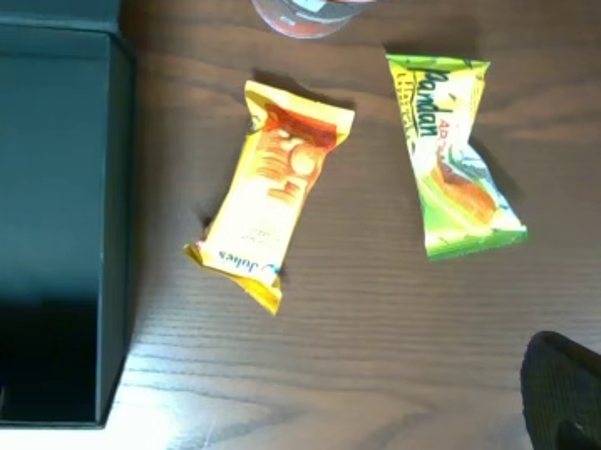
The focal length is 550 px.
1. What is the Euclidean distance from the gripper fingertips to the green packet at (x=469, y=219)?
I estimate 24.8 centimeters.
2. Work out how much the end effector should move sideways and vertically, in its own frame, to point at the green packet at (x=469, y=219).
It's 12.3 centimeters right and 8.0 centimeters down in the gripper's frame.
